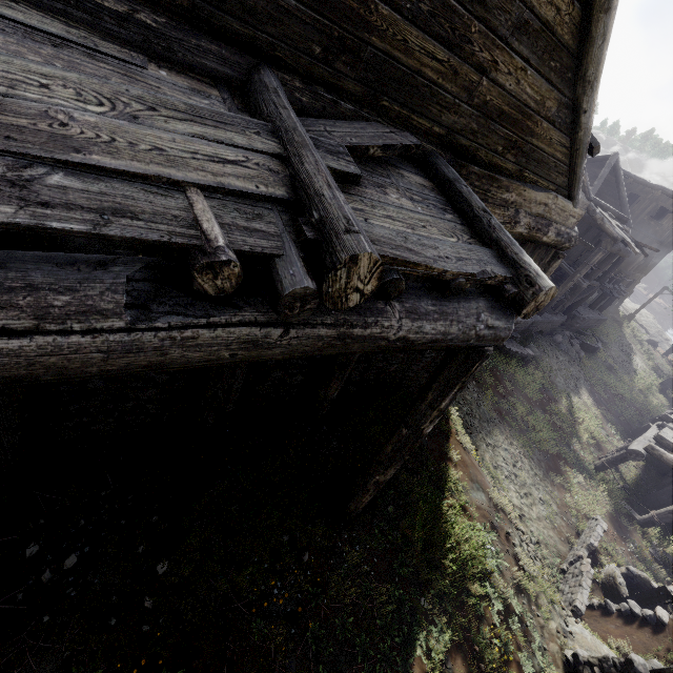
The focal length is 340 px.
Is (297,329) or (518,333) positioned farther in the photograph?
(518,333)

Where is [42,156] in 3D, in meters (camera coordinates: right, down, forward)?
(-1.30, -0.80, 1.49)

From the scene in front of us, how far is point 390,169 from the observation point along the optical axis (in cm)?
359

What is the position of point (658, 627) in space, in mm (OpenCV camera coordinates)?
(7618, 6872, 7953)

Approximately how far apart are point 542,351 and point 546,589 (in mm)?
16032

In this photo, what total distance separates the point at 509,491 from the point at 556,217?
29.7 feet

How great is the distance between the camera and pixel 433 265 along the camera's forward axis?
259cm

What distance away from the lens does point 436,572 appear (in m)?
5.77

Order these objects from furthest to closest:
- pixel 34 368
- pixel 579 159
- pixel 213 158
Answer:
1. pixel 579 159
2. pixel 213 158
3. pixel 34 368

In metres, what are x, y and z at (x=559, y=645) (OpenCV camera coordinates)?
(3.90, 5.38, 5.87)

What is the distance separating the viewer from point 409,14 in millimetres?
3098

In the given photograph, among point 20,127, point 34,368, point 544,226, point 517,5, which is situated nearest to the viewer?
point 34,368

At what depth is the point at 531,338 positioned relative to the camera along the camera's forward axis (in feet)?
66.2

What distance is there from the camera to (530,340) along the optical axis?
20.0m

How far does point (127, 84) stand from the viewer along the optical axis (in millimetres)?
2164

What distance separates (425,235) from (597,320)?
28.2 metres

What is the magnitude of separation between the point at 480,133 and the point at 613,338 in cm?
3303

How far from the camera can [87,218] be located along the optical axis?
4.74ft

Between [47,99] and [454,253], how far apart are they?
9.27ft

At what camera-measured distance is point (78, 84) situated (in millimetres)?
1866

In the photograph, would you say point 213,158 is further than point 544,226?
No

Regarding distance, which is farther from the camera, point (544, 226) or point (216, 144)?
point (544, 226)

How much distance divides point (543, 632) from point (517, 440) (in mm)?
8428
